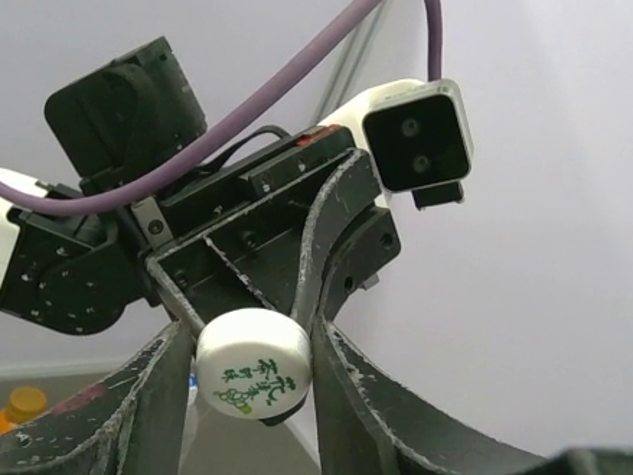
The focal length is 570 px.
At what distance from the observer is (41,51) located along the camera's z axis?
653 millimetres

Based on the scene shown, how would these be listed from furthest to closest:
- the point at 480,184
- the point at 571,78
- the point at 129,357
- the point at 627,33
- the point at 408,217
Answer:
the point at 129,357 > the point at 408,217 > the point at 480,184 > the point at 571,78 > the point at 627,33

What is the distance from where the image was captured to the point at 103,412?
83 millimetres

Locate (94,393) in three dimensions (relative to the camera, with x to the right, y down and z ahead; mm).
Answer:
(-37, 26, 91)

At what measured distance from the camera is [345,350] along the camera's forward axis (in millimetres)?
120

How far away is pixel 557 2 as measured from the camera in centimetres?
71.9

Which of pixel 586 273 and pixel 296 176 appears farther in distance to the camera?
pixel 586 273

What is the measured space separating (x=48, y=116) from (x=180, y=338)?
0.634 ft

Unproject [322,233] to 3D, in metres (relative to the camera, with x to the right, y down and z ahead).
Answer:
(0.002, -0.001, 0.209)

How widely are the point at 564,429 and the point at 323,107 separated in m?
0.59

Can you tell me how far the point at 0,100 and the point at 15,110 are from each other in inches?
0.80

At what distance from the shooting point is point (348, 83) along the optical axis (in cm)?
95.0

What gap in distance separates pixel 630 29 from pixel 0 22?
70.1 centimetres

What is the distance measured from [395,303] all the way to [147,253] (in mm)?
681

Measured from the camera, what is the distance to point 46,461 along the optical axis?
0.06 m

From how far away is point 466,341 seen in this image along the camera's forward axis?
2.555 ft

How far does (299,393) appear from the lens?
14.7 centimetres

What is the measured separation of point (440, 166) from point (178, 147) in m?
0.12

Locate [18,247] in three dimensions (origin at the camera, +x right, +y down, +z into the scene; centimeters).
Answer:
(-15.3, 0.5, 27.6)

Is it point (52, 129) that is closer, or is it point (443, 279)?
point (52, 129)

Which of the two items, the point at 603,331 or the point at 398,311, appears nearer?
the point at 603,331

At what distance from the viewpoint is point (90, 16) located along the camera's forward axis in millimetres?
668

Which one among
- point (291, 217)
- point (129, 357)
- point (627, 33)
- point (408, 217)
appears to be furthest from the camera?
point (129, 357)
